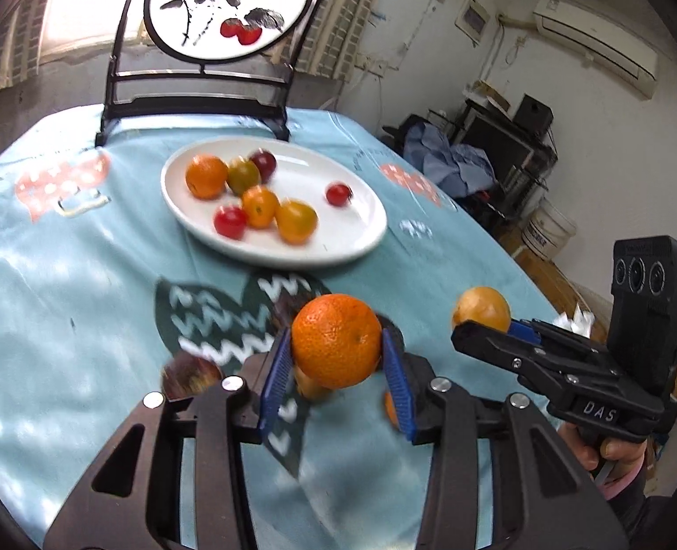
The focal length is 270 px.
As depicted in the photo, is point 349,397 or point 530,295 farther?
point 530,295

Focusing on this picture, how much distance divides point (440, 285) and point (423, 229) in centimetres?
8.8

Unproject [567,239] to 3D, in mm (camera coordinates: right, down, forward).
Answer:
(1173, -163, 1019)

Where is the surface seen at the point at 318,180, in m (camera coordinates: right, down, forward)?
(-0.028, -0.133, 0.364)

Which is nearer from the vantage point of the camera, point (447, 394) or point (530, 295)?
point (447, 394)

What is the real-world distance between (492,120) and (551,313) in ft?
4.428

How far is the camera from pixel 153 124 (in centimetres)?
35.0

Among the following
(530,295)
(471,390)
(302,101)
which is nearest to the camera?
(471,390)

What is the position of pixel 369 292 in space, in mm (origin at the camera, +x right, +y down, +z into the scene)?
(29, 16, 254)

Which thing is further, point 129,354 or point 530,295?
point 530,295

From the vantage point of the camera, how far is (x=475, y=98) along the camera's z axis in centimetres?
111.5

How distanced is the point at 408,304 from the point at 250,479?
0.205 meters

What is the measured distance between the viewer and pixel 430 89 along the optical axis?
3.979 ft

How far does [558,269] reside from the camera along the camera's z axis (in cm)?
111.6

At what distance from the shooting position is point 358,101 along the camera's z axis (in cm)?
112.6

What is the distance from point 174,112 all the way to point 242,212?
342 millimetres

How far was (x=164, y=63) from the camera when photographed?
609 millimetres

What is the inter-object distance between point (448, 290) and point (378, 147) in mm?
419

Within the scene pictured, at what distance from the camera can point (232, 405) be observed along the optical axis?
70 mm

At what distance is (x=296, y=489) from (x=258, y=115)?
1.840ft

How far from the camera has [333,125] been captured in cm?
61.8

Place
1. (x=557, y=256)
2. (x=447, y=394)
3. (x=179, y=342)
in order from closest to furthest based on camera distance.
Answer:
1. (x=447, y=394)
2. (x=179, y=342)
3. (x=557, y=256)

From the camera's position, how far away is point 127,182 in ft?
0.759
